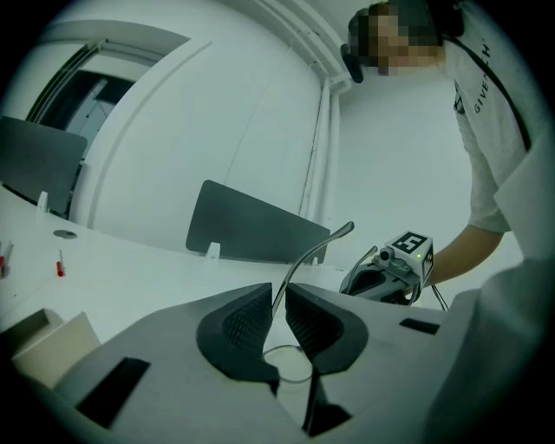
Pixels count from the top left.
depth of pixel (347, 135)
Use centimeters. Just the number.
110.8
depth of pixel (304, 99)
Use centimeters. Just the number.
89.1
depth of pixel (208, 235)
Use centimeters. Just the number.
41.1
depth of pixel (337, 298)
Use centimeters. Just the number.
7.4
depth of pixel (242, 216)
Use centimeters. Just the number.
48.5
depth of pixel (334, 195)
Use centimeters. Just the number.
100.1
